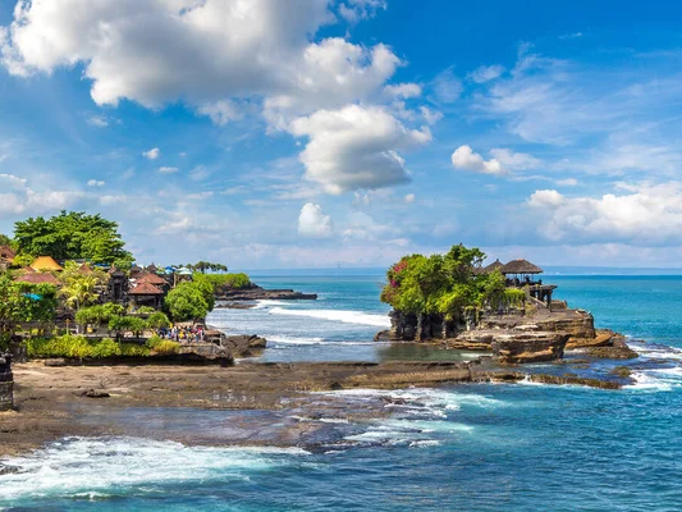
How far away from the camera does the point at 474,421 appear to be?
125 feet

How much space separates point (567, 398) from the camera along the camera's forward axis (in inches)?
1796

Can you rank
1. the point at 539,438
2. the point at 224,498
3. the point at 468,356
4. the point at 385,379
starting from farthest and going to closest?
the point at 468,356 → the point at 385,379 → the point at 539,438 → the point at 224,498

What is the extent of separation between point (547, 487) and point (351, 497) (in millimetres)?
8636

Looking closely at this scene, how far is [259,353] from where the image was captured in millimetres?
67690

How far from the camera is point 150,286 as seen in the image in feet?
252

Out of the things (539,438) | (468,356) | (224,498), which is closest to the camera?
(224,498)

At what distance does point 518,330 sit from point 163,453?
45.4m

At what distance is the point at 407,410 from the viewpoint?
40278 millimetres

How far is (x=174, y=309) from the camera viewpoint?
245 ft

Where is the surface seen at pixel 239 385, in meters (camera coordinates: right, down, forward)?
(-7.20, 9.26, 46.01)

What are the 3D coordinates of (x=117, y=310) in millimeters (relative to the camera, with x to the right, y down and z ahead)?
(-20583, 5011, 59294)

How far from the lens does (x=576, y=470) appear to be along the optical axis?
3014cm

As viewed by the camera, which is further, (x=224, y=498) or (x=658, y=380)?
(x=658, y=380)

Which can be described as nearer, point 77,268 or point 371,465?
point 371,465

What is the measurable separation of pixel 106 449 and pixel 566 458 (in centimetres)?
2214

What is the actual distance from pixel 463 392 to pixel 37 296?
3770 cm

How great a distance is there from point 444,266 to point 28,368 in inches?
1893

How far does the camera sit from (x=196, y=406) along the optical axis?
40.2 metres

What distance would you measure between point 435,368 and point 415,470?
24772 mm

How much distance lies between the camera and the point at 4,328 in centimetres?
5480

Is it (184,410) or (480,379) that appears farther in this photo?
(480,379)

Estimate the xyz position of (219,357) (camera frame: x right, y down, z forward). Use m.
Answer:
(-10.67, 8.94, 56.68)
